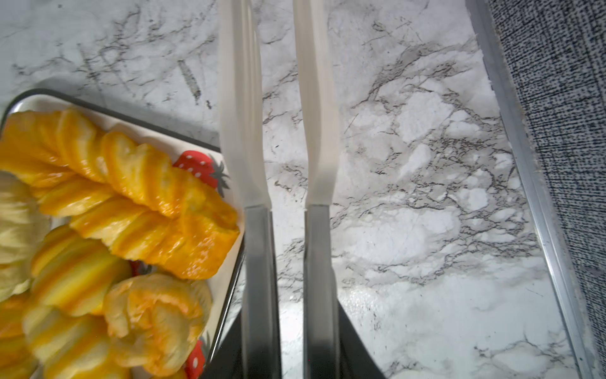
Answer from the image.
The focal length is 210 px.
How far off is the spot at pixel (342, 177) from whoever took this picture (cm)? 22 centimeters
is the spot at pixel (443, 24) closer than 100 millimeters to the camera no
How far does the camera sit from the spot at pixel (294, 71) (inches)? 9 inches
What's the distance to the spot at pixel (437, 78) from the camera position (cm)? 22 centimeters
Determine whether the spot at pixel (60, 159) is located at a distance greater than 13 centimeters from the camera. yes
